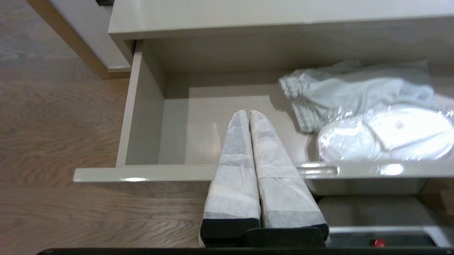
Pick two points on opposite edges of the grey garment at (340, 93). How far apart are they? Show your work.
True span ≈ 34.1 cm
Edges: (291, 104), (429, 74)
Apparent span = √((429 − 291)² + (104 − 74)²) = 141 px
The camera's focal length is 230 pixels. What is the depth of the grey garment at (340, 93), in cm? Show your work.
Depth = focal length × true span ÷ apparent span = 230 × 34.1 ÷ 141 = 55.6 cm
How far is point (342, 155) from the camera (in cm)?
45.9
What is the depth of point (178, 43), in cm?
47.1
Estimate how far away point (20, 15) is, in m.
1.335
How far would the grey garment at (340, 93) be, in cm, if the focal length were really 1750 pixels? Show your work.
Depth = focal length × true span ÷ apparent span = 1750 × 34.1 ÷ 141 = 423.2 cm
